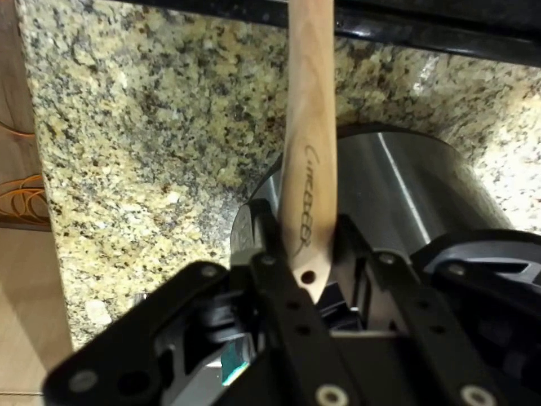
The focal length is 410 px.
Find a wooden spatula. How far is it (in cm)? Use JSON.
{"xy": [309, 185], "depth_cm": 16.0}
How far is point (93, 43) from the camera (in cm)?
32.7
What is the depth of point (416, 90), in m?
0.370
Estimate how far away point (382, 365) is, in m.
0.087
